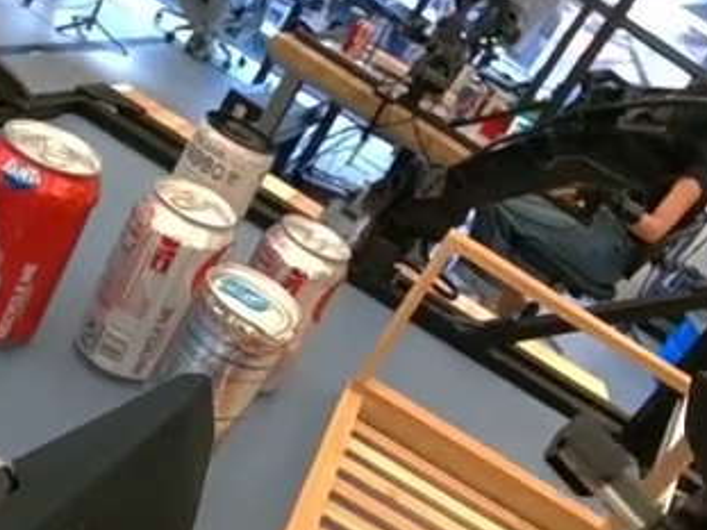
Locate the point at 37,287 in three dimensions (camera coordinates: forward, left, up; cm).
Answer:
(41.7, 17.6, -1.3)

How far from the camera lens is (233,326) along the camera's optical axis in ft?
1.14

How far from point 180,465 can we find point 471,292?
2.838 feet

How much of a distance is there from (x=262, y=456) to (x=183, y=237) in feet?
0.51

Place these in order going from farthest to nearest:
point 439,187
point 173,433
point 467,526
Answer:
point 439,187 > point 467,526 > point 173,433

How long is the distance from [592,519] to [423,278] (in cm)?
23.9

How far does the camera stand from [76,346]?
18.89 inches

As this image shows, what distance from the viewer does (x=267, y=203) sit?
33.26 inches

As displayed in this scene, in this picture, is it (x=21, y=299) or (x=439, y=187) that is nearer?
(x=21, y=299)

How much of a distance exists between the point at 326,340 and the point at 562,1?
11.261 ft

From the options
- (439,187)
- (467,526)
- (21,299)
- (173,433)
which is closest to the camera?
(173,433)

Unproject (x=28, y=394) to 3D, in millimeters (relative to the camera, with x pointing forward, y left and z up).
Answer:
(420, 183, -73)

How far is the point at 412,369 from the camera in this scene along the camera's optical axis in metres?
0.69

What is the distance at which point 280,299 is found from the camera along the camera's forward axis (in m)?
0.38

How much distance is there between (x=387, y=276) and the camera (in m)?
0.79

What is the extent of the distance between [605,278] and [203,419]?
1.95 meters

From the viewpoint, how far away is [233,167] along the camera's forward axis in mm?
493

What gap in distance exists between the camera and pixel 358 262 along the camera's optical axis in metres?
0.80

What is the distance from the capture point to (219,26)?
141.14 inches

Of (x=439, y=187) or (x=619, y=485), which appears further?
(x=439, y=187)

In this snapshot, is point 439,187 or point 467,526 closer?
point 467,526

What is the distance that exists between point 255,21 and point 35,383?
334.3 centimetres

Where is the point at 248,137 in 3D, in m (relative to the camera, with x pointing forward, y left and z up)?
(0.515, 0.072, 0.088)
